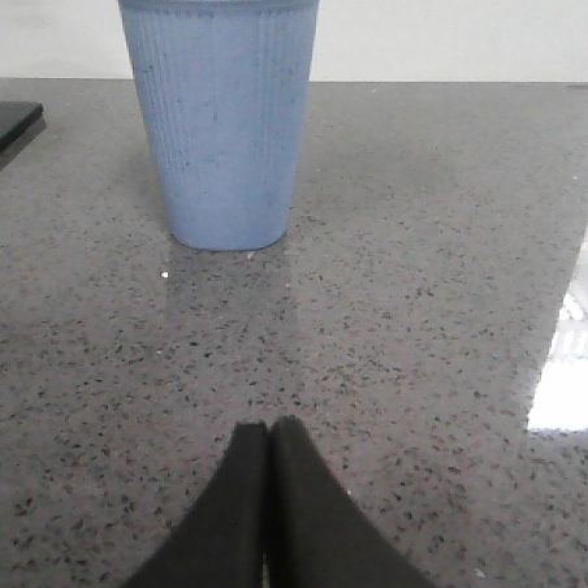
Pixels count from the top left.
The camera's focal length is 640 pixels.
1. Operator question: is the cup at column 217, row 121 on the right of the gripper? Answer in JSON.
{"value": false}
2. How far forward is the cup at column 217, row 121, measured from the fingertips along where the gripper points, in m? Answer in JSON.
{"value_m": 0.157}
